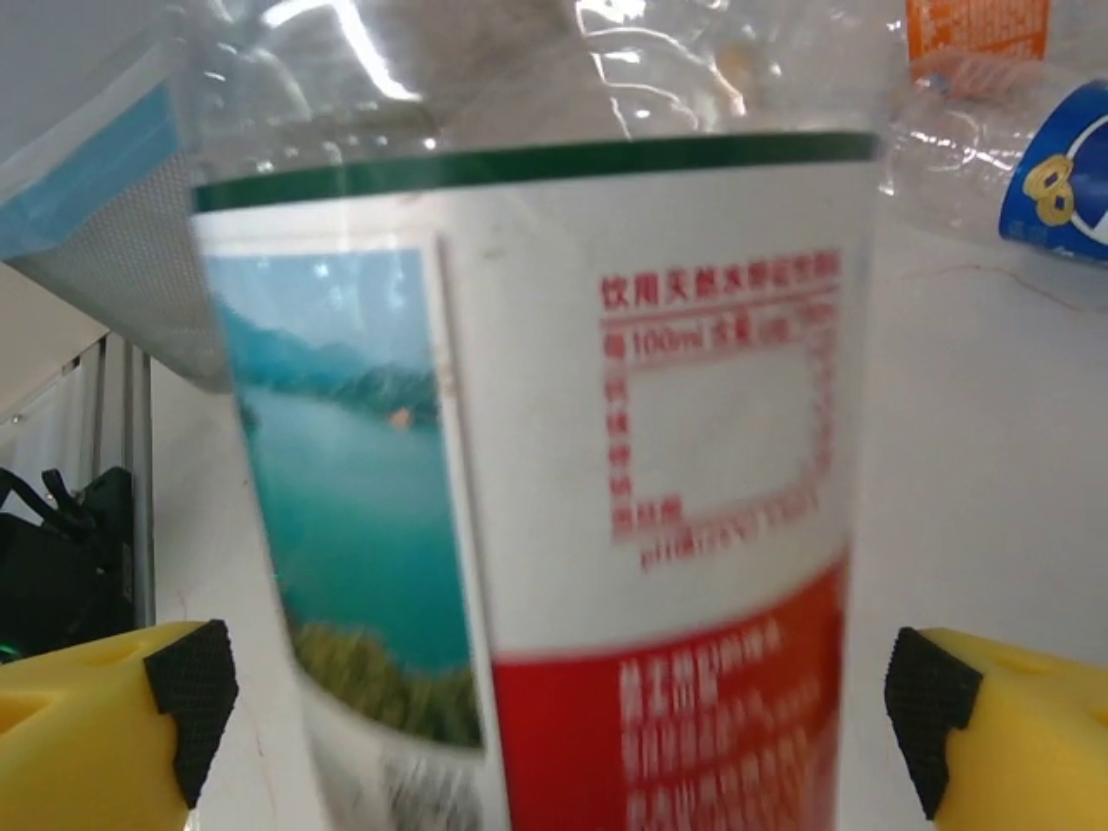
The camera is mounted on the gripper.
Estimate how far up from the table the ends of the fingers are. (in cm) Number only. 14.4
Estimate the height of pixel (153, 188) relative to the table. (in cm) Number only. 13.4
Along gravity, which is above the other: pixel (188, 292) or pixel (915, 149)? pixel (188, 292)
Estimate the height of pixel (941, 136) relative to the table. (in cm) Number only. 4.5
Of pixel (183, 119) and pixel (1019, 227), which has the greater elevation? pixel (183, 119)
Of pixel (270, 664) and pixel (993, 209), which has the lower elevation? pixel (270, 664)
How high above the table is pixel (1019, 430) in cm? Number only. 0.0
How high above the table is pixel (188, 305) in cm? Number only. 7.5
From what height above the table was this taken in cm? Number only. 23.1
